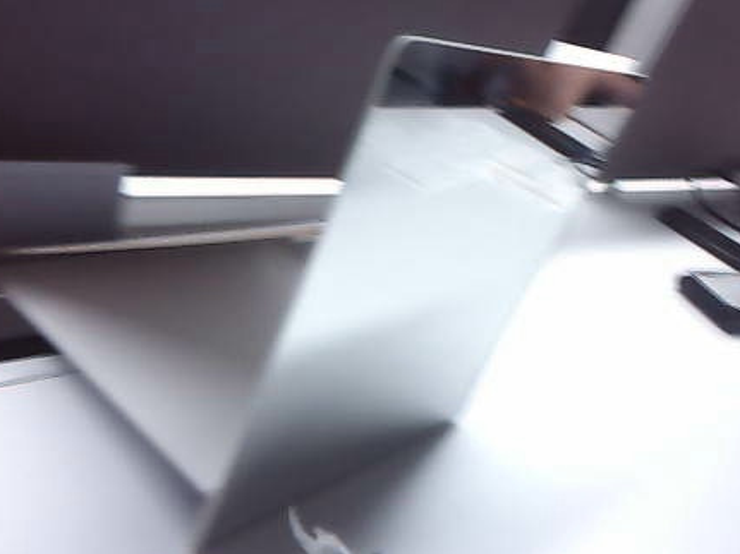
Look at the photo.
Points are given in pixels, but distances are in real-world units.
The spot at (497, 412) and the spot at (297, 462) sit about 193 mm from each other.
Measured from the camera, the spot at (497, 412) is 511 mm away.
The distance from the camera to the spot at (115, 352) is 403 mm.
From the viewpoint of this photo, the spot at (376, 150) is 249 mm away.
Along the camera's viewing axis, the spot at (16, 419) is 369 mm out.
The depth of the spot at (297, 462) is 357 mm.
